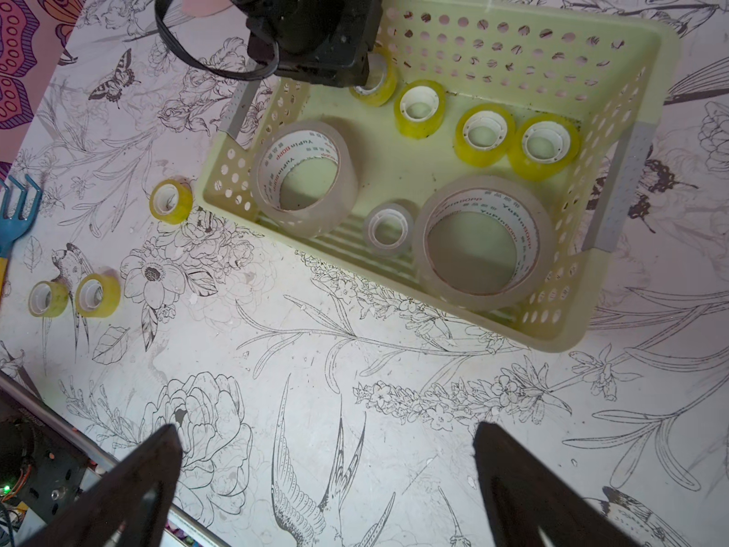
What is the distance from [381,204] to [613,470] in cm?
25.9

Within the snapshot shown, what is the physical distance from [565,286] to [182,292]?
35.2 centimetres

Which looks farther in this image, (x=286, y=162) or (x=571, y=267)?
(x=286, y=162)

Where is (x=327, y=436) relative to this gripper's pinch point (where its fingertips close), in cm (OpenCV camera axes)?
(-2.4, 9.0, 18.7)

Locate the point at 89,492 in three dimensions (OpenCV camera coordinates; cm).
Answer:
(-6.2, 4.6, 6.2)

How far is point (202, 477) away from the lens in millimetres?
291

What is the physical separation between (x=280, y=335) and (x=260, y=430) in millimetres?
86

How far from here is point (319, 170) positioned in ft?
1.059

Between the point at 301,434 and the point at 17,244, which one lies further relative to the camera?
the point at 17,244

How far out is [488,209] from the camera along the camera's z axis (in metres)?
0.280

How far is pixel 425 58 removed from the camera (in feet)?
0.952

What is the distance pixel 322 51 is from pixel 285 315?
214 mm

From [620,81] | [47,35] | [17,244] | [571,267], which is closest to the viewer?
[571,267]

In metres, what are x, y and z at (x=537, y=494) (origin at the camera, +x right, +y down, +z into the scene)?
(0.039, 0.047, 0.076)

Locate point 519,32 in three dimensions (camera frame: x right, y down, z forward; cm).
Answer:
(11.4, -16.8, 24.4)

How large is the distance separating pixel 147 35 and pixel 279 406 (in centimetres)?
50.2

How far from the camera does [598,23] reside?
22.3 centimetres

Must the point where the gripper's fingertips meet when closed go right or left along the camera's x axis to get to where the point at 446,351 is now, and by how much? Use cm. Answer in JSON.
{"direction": "right", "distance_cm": 8.0}

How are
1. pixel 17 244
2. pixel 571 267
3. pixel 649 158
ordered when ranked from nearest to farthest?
1. pixel 571 267
2. pixel 649 158
3. pixel 17 244

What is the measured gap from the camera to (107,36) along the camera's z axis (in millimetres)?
410

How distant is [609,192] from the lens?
204 millimetres

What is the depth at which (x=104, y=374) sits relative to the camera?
325mm

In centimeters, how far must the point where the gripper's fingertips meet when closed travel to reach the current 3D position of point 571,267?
19.2

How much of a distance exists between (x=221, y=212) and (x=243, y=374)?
0.154m

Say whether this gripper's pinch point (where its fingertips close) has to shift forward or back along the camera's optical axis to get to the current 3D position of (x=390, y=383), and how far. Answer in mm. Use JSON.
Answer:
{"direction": "forward", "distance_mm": 186}

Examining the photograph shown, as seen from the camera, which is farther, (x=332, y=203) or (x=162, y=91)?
(x=162, y=91)

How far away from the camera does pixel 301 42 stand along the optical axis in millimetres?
207
